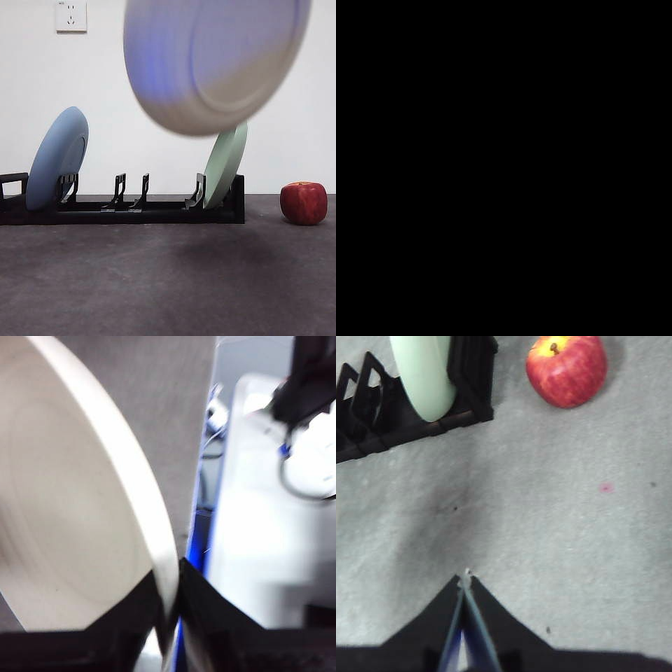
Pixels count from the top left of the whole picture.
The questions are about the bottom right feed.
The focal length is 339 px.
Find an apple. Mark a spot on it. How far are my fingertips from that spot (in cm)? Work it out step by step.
Where the fingertips would meet: pixel (467, 581), depth ≈ 13.4 cm
Apple: pixel (567, 368), depth ≈ 30.6 cm
Ahead = object depth - fingertip depth = 30.6 - 13.4 = 17.2 cm
Right of the fingertips ≈ 8.9 cm
Down from the fingertips ≈ -15.8 cm
Straight-line distance = sqrt(ahead^2 + right^2 + down^2) = sqrt(17.2^2 + 8.9^2 + (-15.8)^2) = 25.0 cm
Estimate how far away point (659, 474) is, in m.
0.288
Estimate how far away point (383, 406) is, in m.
0.494
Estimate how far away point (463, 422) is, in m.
0.422
